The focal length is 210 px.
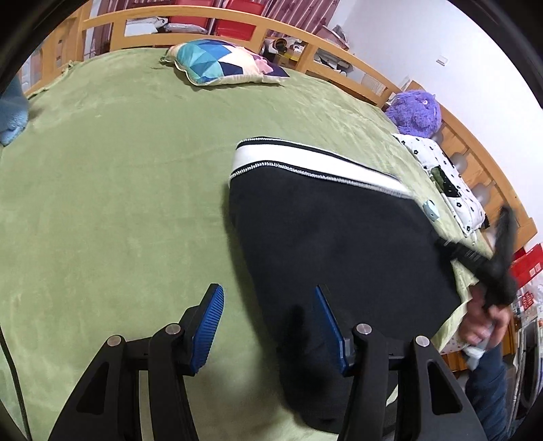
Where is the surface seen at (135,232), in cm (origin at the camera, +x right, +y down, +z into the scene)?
(-13.7, -0.3, 18.5)

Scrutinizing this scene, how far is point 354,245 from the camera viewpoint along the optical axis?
8.00 inches

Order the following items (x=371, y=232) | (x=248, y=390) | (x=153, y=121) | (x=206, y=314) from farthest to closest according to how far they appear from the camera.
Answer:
1. (x=153, y=121)
2. (x=371, y=232)
3. (x=248, y=390)
4. (x=206, y=314)

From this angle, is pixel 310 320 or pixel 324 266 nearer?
pixel 310 320

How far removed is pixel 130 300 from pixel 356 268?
21.5 cm

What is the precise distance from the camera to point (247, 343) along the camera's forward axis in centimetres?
16.9

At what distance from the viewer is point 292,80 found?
2.246ft

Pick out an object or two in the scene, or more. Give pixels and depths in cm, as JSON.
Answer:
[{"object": "green blanket", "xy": [112, 190], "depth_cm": 19.8}, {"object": "patchwork pillow", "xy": [224, 63], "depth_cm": 39.6}]

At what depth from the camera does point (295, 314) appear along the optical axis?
14.9cm

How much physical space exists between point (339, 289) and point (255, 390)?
11.8 centimetres

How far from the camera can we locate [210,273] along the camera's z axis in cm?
19.4

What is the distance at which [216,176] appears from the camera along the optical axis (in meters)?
0.265

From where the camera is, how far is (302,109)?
523 millimetres

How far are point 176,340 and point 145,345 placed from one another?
1.6 centimetres

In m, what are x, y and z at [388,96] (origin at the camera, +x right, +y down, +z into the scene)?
(0.822, -0.957, 1.016)

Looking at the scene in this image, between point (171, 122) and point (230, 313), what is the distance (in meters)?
0.327

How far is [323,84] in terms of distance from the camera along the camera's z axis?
32.57 inches

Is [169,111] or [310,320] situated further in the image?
[169,111]
